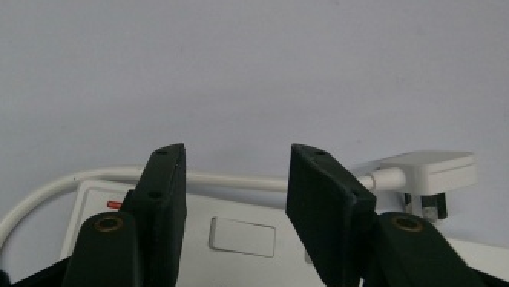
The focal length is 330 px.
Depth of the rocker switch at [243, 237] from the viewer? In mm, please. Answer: 149
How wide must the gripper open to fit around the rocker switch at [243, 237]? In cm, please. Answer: 1.4
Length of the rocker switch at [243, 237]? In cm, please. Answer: 3.0
